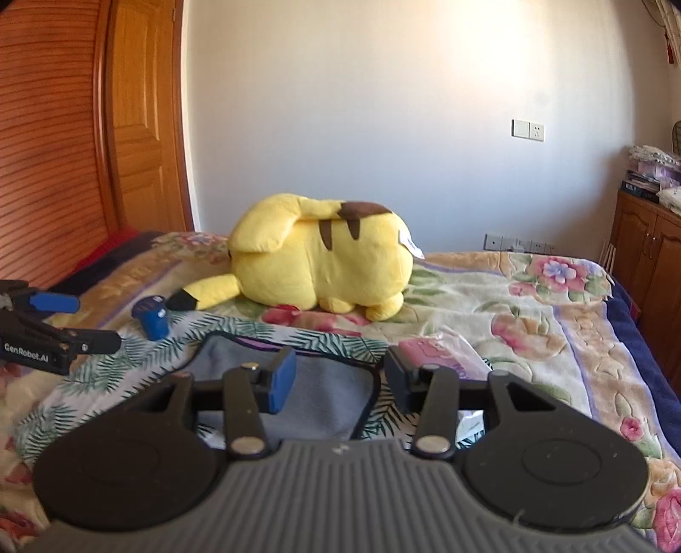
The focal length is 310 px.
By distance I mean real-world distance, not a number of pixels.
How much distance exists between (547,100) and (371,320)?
1.32 meters

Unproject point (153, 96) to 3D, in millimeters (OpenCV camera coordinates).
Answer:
(-1003, -968, 1249)

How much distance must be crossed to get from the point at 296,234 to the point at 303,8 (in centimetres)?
136.7

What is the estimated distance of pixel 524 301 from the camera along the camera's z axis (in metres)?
0.60

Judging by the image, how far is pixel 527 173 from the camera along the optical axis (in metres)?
1.21

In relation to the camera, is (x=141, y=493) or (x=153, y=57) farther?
(x=153, y=57)

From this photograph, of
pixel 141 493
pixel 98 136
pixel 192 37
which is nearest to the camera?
pixel 141 493

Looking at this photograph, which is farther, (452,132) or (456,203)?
(456,203)

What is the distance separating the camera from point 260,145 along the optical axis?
1.51 metres

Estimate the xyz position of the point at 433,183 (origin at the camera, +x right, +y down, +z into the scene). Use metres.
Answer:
(0.422, -0.438, 1.377)

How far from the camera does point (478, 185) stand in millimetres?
1315

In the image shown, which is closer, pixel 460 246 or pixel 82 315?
pixel 82 315

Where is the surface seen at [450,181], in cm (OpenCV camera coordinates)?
(50.2, -44.6, 134.8)

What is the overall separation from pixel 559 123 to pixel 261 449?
1.60 meters

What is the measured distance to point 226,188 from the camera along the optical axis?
1.67 m

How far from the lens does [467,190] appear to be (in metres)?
1.34

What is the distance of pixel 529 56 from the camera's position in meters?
0.96

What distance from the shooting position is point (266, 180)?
1.59 meters

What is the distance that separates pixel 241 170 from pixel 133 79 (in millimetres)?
822

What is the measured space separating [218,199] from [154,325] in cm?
143.1

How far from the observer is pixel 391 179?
55.99 inches

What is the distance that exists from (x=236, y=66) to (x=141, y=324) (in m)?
1.50

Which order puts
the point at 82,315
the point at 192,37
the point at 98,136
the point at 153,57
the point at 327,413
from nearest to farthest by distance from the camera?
the point at 327,413
the point at 82,315
the point at 98,136
the point at 153,57
the point at 192,37
